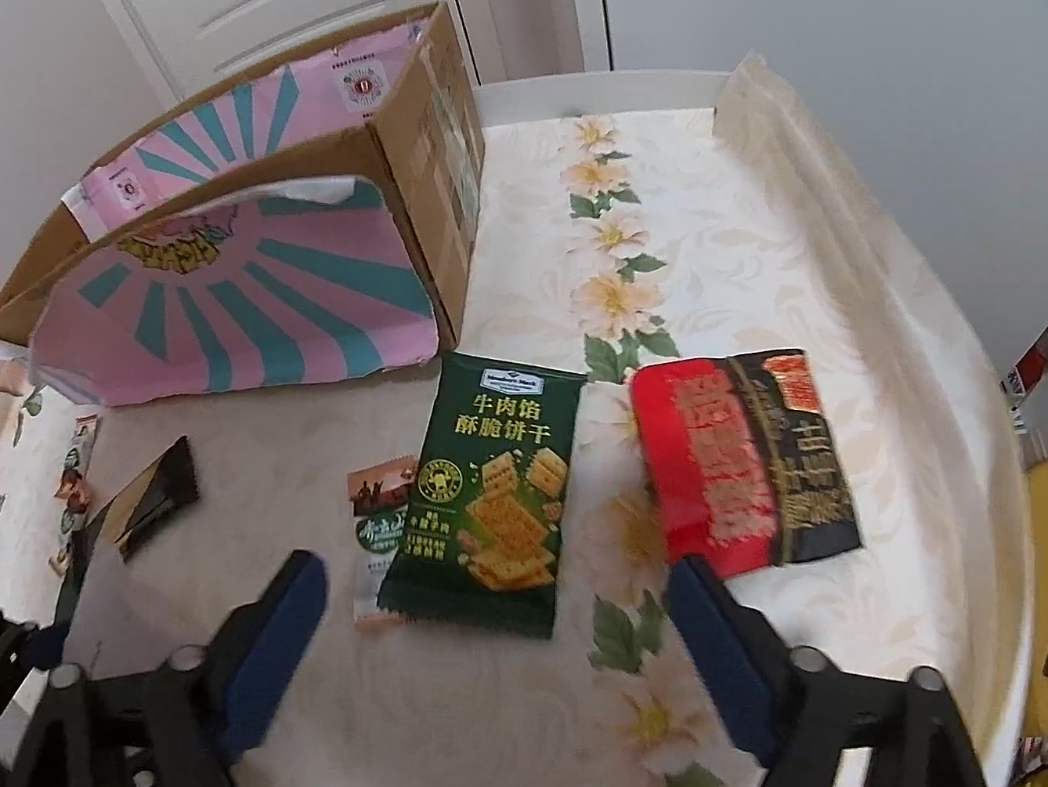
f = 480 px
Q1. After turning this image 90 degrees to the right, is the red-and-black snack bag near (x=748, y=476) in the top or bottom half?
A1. Bottom.

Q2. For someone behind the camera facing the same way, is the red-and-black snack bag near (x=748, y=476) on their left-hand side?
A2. No.

